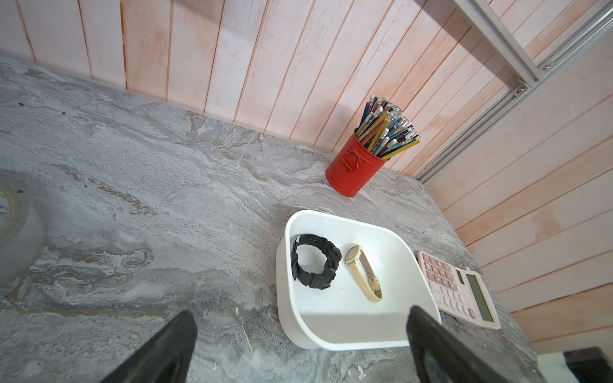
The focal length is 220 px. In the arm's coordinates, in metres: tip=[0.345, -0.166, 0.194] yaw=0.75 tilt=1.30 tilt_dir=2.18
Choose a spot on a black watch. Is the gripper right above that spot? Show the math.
Black watch: at (315, 262)
Spot straight below the gripper: (219, 379)
Offset right in the image ~ 0.108 m
Offset up in the image ~ 0.140 m
Image right, in the arm's axes = (cos(yaw), sin(yaw)) = (cos(0.75), sin(0.75)) = (0.732, 0.682)
Image up, in the arm's axes = (-sin(yaw), cos(yaw)) = (-0.682, 0.732)
Move = offset right * image right + offset up * image up = 0.108 * (0.732, 0.682) + 0.140 * (-0.682, 0.732) = (-0.016, 0.176) m
Goal = tip + move = (0.345, -0.166) + (-0.016, 0.176) = (0.329, 0.010) m
Length of the move = sqrt((-0.016)**2 + 0.176**2) = 0.177 m
Lined up (within 0.02 m)? 0.177 >= 0.02, so no
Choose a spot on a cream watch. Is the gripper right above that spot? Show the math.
Cream watch: at (363, 273)
Spot straight below the gripper: (219, 379)
Offset right in the image ~ 0.200 m
Offset up in the image ~ 0.142 m
Image right, in the arm's axes = (cos(yaw), sin(yaw)) = (cos(0.75), sin(0.75)) = (0.732, 0.682)
Image up, in the arm's axes = (-sin(yaw), cos(yaw)) = (-0.682, 0.732)
Move = offset right * image right + offset up * image up = 0.200 * (0.732, 0.682) + 0.142 * (-0.682, 0.732) = (0.050, 0.240) m
Goal = tip + move = (0.345, -0.166) + (0.050, 0.240) = (0.395, 0.074) m
Length of the move = sqrt(0.050**2 + 0.240**2) = 0.245 m
Lined up (within 0.02 m)? 0.245 >= 0.02, so no
